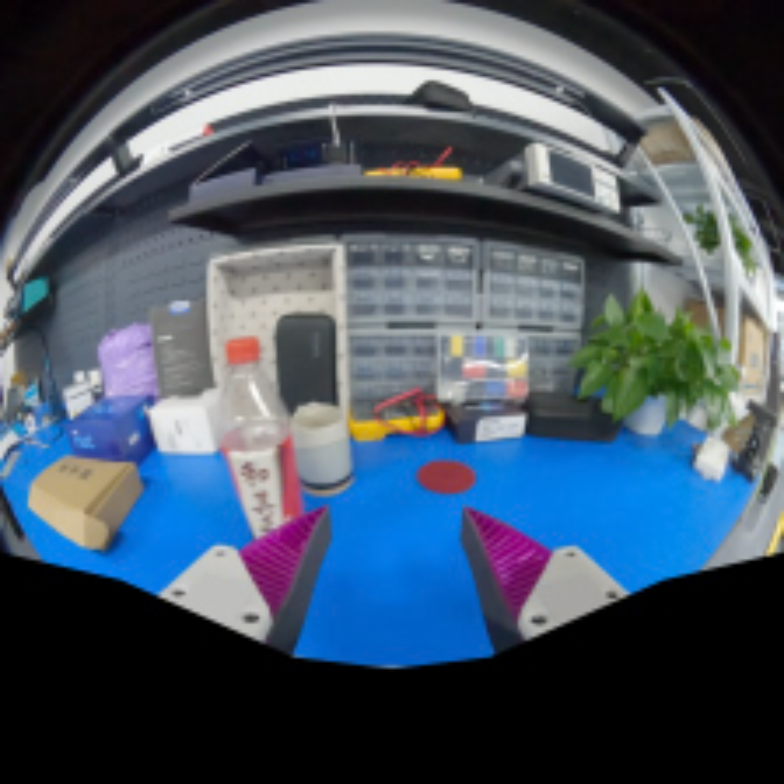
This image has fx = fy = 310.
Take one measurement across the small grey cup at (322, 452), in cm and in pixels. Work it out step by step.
Actual size ≈ 12.5 cm
Endpoints: (316, 402), (327, 489)
Size in the image = √((327 - 316)² + (489 - 402)²) = 88 px
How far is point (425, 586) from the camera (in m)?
0.252
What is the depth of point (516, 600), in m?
0.070
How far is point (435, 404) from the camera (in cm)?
60.2
